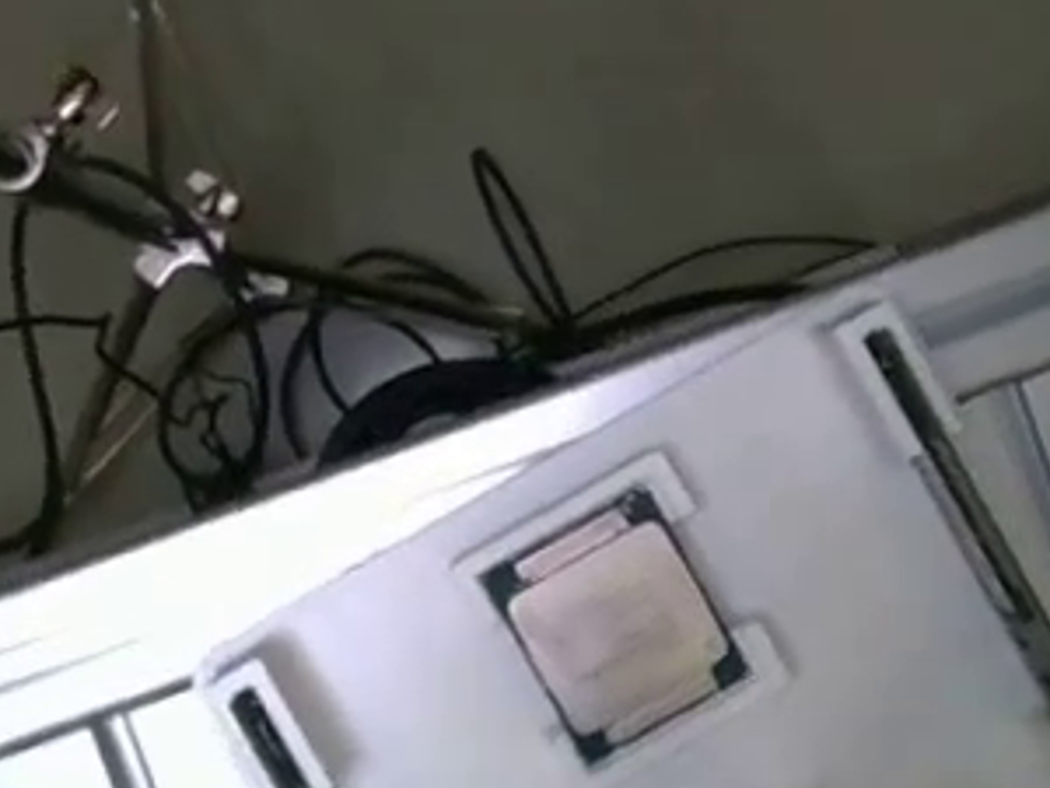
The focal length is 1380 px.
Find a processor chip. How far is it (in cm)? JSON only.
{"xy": [603, 604], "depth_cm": 32.4}
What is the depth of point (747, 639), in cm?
32.7
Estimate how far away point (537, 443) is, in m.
0.34
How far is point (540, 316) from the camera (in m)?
1.20
